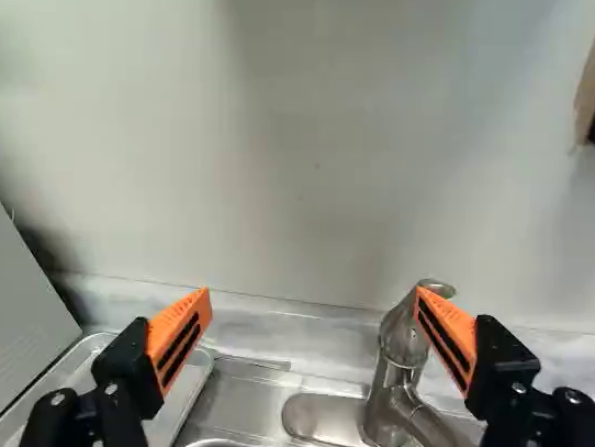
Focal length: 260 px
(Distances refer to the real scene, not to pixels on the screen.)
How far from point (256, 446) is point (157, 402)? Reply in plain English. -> That's roughly 26.9 cm.
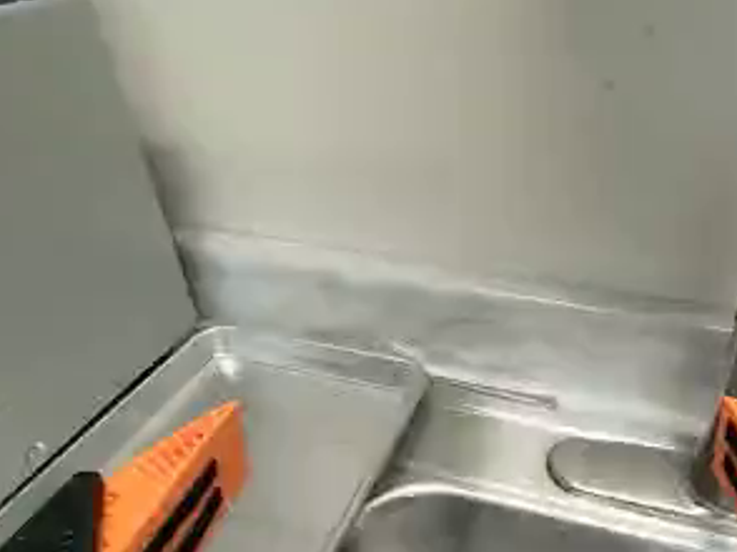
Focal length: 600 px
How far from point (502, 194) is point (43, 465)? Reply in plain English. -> That's roughly 39.9 cm.
